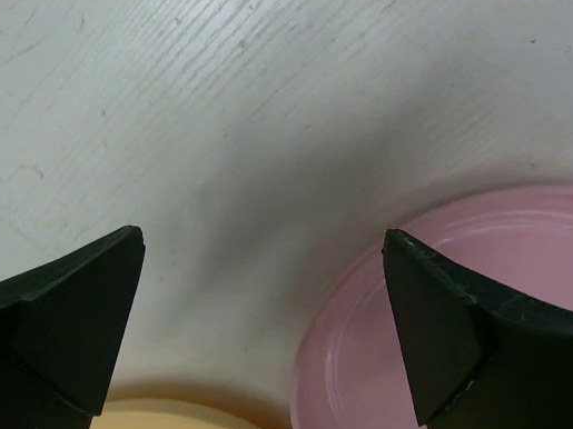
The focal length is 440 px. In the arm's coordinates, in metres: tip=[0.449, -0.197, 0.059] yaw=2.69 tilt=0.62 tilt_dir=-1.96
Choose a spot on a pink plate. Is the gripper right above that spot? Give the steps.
Pink plate: pixel (563, 243)
Going straight down, the gripper lands at: (269, 201)
Error right in the picture ≈ 0.128 m
Error up in the picture ≈ -0.017 m
Picture right, in the arm's axes = (cos(yaw), sin(yaw)) = (cos(2.69), sin(2.69)) = (-0.900, 0.436)
Picture up, in the arm's axes = (-sin(yaw), cos(yaw)) = (-0.436, -0.900)
Move = error right * picture right + error up * picture up = 0.128 * (-0.900, 0.436) + (-0.017) * (-0.436, -0.900) = (-0.108, 0.071) m
Goal = tip + move = (0.449, -0.197) + (-0.108, 0.071) = (0.341, -0.126) m
Length of the move = sqrt((-0.108)^2 + 0.071^2) = 0.129 m
Lined up (within 0.02 m)? 0.129 >= 0.02, so no
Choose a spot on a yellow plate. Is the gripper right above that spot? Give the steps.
Yellow plate: pixel (147, 425)
Going straight down, the gripper lands at: (269, 201)
Error right in the picture ≈ -0.066 m
Error up in the picture ≈ -0.125 m
Picture right, in the arm's axes = (cos(yaw), sin(yaw)) = (cos(2.69), sin(2.69)) = (-0.900, 0.436)
Picture up, in the arm's axes = (-sin(yaw), cos(yaw)) = (-0.436, -0.900)
Move = error right * picture right + error up * picture up = -0.066 * (-0.900, 0.436) + (-0.125) * (-0.436, -0.900) = (0.114, 0.084) m
Goal = tip + move = (0.449, -0.197) + (0.114, 0.084) = (0.563, -0.113) m
Length of the move = sqrt(0.114^2 + 0.084^2) = 0.142 m
Lined up (within 0.02 m)? 0.142 >= 0.02, so no
